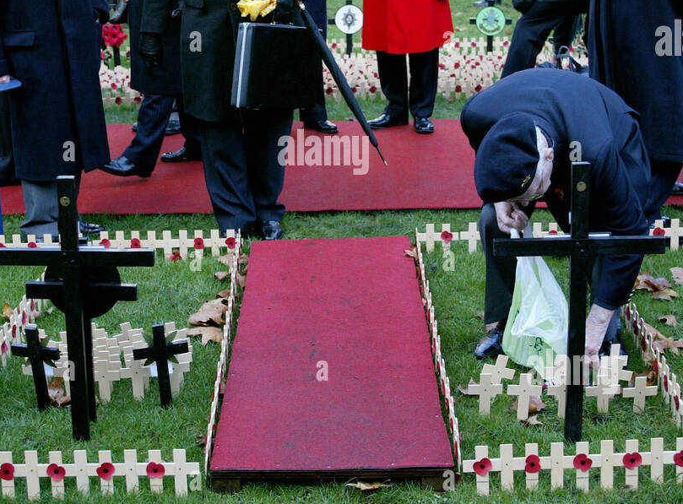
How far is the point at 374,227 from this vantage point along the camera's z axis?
6.77m

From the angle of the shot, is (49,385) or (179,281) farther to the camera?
(179,281)

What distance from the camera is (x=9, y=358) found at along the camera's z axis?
5022mm

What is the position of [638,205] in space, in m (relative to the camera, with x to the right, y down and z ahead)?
(1.17, -0.18, 4.36)

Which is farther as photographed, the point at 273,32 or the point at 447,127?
the point at 447,127

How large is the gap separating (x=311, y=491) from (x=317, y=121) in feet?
16.8

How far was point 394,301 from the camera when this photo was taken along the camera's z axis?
17.9 ft

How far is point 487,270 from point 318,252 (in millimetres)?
1357

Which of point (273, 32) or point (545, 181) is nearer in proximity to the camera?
point (545, 181)

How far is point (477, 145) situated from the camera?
4.44 metres

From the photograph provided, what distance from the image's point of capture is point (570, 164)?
409 centimetres

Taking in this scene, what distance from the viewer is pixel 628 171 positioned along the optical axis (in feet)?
14.8

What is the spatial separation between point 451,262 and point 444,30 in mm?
3121

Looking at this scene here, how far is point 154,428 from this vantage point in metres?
4.42

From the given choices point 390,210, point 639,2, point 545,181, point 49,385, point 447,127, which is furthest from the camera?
point 447,127

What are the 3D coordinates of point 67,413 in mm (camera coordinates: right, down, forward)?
(-1118, 658, 4533)

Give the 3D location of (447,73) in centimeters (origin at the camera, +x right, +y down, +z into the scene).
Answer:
(100, -168, 1028)

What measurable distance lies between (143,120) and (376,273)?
8.34ft

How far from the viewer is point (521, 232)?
464cm

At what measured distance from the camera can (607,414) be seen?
4475mm

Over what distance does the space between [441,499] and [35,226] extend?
3.31 metres

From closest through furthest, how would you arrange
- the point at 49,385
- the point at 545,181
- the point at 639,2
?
the point at 545,181 → the point at 49,385 → the point at 639,2

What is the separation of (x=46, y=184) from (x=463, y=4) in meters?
11.5
